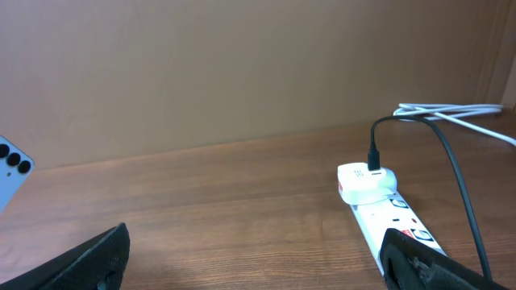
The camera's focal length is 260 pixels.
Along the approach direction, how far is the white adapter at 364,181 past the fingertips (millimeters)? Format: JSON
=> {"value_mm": 204}
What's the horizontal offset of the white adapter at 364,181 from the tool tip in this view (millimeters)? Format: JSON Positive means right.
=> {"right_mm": 134}
